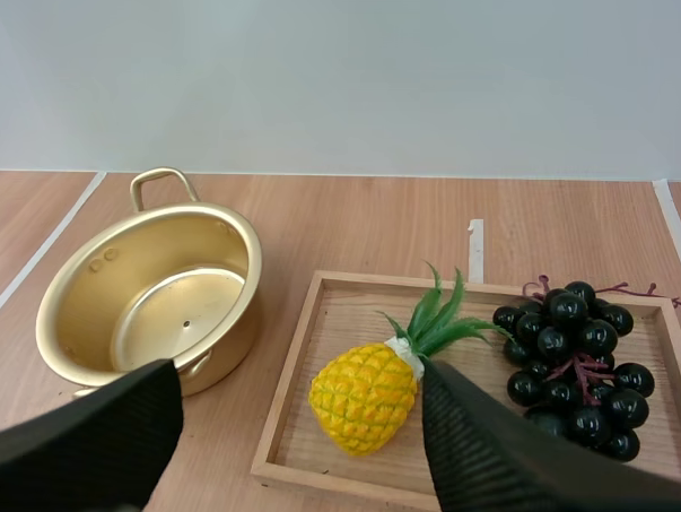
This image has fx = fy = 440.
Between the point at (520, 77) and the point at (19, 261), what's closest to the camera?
the point at (520, 77)
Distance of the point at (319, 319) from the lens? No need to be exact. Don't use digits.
thirty-five centimetres
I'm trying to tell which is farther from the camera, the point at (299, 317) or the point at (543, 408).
the point at (299, 317)
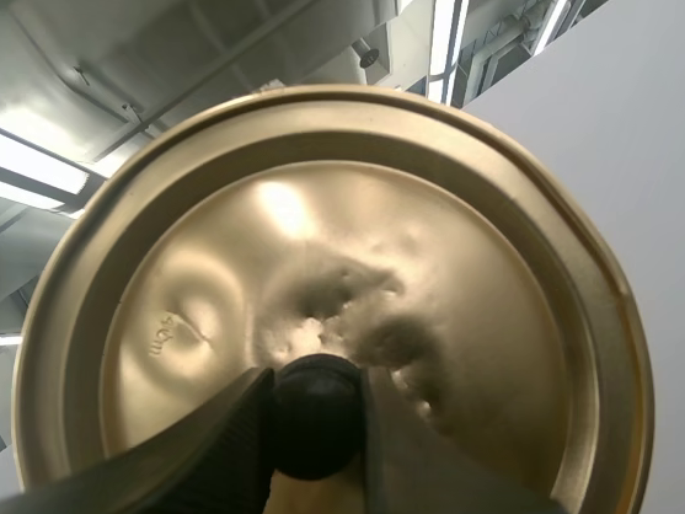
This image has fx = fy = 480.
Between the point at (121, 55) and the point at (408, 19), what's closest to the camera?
the point at (121, 55)
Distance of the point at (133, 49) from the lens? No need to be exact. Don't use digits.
one hundred sixty-one centimetres
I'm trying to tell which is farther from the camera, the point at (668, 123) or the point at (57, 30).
the point at (57, 30)
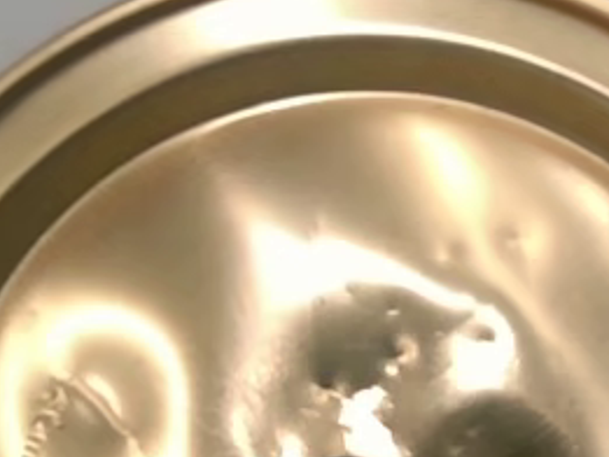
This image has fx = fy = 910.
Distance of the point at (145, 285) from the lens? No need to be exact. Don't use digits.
fifteen centimetres
